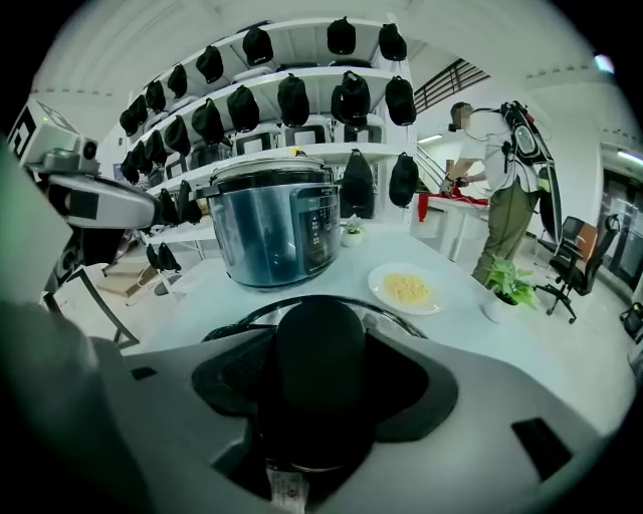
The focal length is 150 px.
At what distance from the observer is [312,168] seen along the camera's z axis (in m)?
0.215

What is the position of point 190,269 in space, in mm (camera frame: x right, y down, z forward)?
(-1432, 151, 1371)

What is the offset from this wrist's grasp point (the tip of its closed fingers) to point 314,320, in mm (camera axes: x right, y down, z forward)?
(3, -6, -2)

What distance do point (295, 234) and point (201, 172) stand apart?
895mm

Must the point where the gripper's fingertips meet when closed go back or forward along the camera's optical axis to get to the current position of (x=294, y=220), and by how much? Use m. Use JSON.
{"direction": "forward", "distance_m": 0.104}

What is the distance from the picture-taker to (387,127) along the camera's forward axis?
2.360ft

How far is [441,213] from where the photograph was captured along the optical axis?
111.4 cm

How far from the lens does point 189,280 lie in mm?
1179

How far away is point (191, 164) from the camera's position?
76.9 cm

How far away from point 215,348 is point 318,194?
21.4cm

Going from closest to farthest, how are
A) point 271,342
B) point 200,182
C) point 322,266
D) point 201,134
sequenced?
point 271,342, point 322,266, point 201,134, point 200,182

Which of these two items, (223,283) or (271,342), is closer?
(271,342)

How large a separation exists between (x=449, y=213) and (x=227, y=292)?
1.284 meters

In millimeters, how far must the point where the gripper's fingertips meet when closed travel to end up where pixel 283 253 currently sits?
141

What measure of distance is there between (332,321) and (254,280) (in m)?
0.179

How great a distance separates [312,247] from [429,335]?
21.7 cm

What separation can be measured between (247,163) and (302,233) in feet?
0.417

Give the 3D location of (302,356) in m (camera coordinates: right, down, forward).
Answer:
(-0.011, 0.065, 0.086)

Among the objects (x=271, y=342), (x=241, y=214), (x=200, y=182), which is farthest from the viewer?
(x=200, y=182)

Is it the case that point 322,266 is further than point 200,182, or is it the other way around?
point 200,182

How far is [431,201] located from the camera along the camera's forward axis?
1.018 meters

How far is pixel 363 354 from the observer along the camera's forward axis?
89 mm

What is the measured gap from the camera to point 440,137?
3281mm

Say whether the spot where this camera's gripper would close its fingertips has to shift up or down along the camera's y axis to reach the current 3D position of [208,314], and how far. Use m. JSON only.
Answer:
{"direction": "down", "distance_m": 0.047}

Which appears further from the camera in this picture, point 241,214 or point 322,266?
point 322,266

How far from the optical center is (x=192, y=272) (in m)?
1.307

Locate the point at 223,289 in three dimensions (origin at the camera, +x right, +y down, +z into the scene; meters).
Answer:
(-0.197, 0.069, 0.276)
